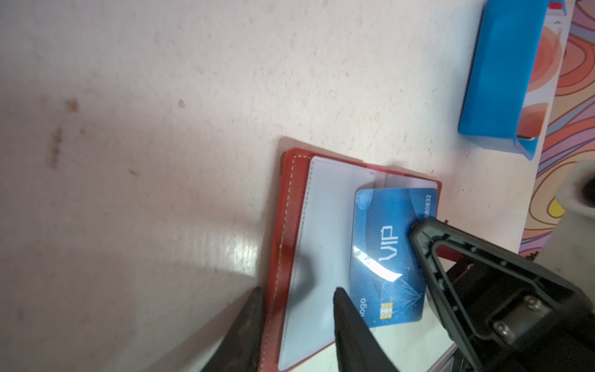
In the wrist cam, what up/down offset separates the end effector's pointing axis from the blue tray @ column 496, row 81? Reply in plain English. 0.081 m up in the wrist view.
Horizontal alignment with the light blue credit card @ column 386, row 252 requires moving which way, left or right? Reply in plain English. Hmm, right.
I'd like the distance from the camera to the light blue credit card @ column 386, row 252. Reply in plain English. About 0.124 m.
Where does the blue tray @ column 496, row 81 sit laterally compared with the fingertips? Reply in plain English. I'd say 0.163 m to the right.
